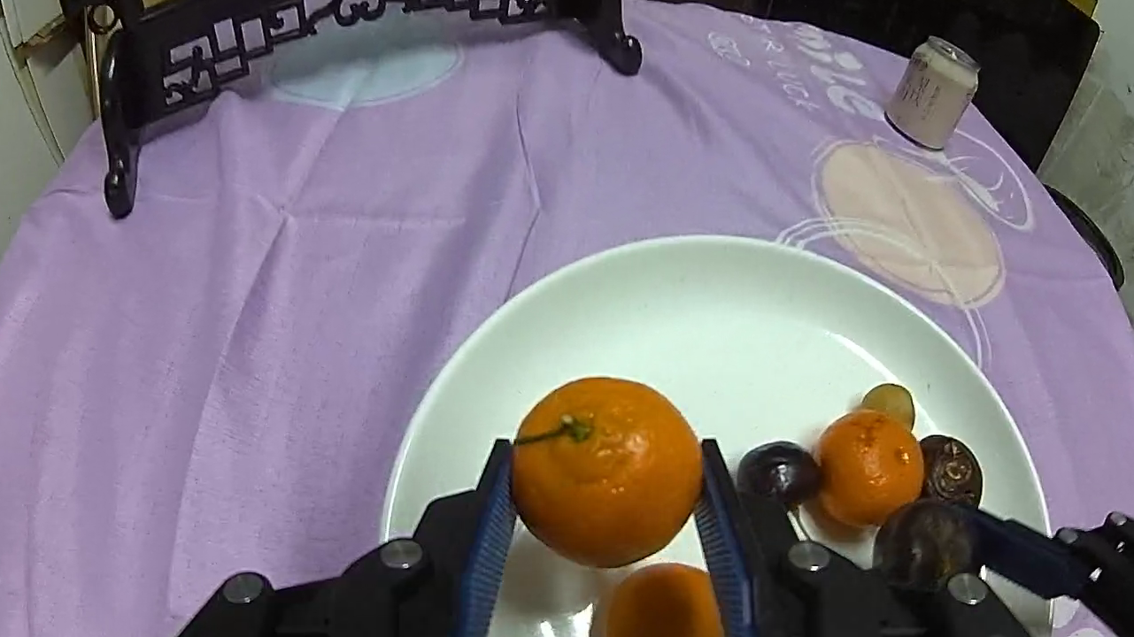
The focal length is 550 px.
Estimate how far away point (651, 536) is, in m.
0.099
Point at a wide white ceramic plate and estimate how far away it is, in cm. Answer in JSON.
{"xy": [703, 329], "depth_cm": 22.4}
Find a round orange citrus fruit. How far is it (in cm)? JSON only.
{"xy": [605, 453], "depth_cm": 9.7}
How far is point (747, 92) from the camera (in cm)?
39.4
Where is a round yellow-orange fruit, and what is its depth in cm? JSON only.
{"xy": [659, 617], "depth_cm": 13.0}
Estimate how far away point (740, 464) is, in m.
0.178
